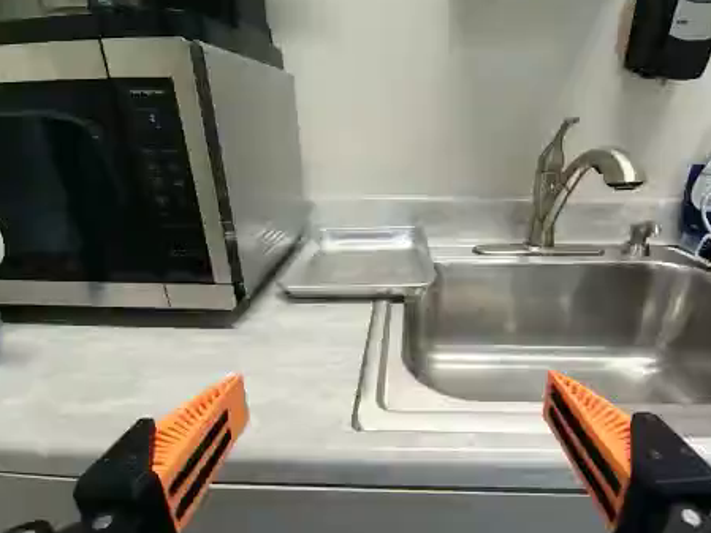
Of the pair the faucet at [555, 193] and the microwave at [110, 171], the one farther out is the faucet.
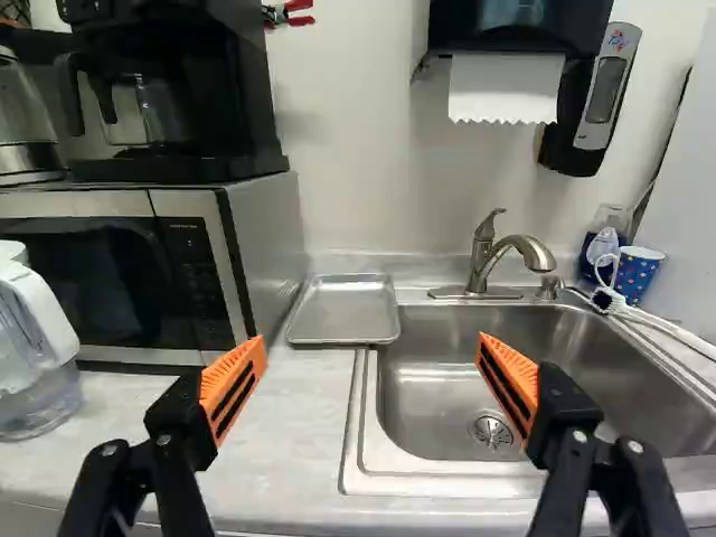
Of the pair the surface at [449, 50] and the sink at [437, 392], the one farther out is the sink at [437, 392].
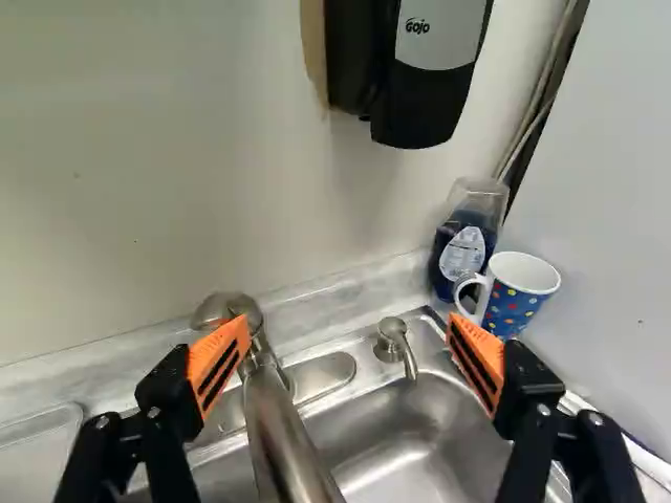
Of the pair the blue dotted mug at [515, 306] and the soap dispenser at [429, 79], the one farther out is the blue dotted mug.
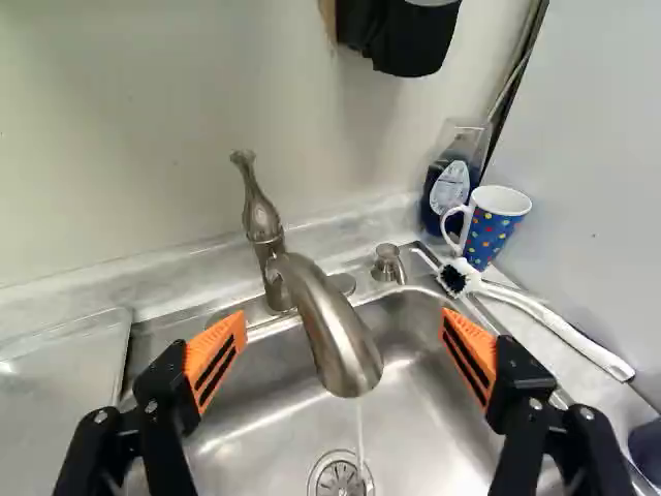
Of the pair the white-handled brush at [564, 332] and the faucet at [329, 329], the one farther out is the white-handled brush.
